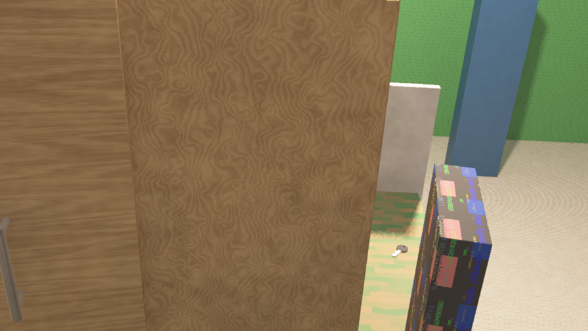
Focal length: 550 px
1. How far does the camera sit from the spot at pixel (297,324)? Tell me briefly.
Estimated at 69.6 centimeters.
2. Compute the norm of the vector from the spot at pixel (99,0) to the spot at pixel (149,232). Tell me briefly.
About 25.4 centimeters, straight-line.
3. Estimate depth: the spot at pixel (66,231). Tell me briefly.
58.2 centimeters or so.
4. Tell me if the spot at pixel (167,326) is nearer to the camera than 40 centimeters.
no
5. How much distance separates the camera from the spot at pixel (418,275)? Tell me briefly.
77.0 centimeters.
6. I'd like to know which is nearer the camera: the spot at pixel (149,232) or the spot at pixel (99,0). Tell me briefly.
I'd say the spot at pixel (99,0).
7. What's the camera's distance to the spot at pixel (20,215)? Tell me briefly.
About 56.2 centimeters.
